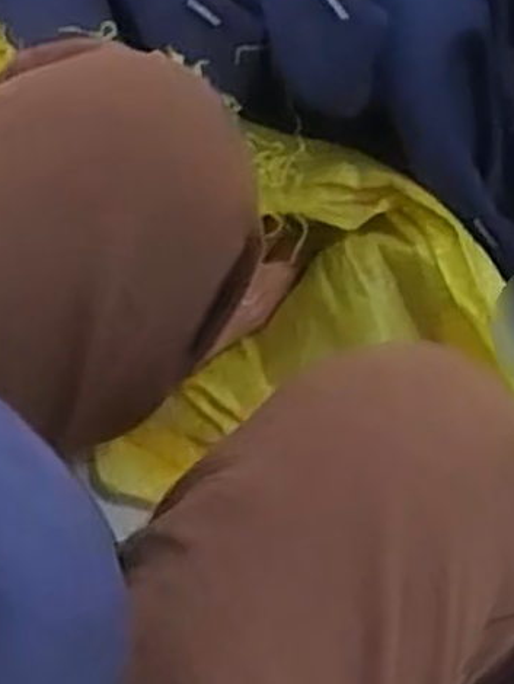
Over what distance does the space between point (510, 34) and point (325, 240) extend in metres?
0.191

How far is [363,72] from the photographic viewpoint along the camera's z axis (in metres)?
0.627

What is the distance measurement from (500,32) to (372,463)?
44.4cm

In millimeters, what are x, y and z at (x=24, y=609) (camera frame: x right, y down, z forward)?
(-55, 63, 261)

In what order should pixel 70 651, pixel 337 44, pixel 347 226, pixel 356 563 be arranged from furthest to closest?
pixel 347 226 > pixel 337 44 > pixel 356 563 > pixel 70 651

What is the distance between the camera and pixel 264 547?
333 mm

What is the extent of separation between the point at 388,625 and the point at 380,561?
0.018 metres

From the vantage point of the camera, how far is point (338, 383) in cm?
35.7

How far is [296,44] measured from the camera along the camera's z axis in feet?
2.062

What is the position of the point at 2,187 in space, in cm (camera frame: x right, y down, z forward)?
(-8.2, -5.0, 34.4)

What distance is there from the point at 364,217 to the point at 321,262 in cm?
4.7

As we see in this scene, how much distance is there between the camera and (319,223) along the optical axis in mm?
741

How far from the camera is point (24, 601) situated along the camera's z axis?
0.858 ft

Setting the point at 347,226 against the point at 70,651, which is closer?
the point at 70,651

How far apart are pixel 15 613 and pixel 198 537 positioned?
9.2 cm

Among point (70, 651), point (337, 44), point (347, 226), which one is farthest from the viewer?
point (347, 226)

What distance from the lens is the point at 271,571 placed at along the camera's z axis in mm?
330

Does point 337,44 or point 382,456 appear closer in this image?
point 382,456

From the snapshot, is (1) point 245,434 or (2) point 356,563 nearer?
(2) point 356,563

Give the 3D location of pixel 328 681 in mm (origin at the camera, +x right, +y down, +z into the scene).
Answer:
(21, 99, 318)

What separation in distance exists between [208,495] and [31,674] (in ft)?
0.344

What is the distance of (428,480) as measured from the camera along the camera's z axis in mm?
335

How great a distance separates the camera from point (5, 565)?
265 mm
